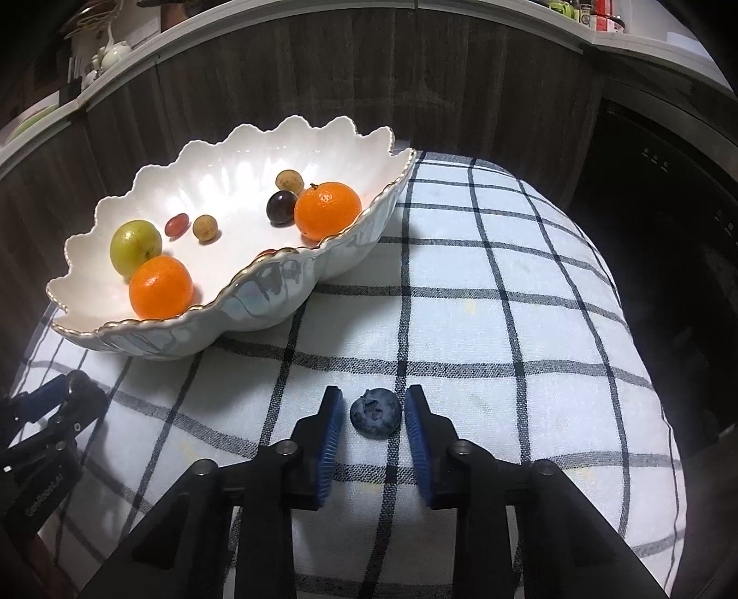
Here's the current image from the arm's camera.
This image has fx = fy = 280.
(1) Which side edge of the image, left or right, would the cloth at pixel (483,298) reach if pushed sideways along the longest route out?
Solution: left
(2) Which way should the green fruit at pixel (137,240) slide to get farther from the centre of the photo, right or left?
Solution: left
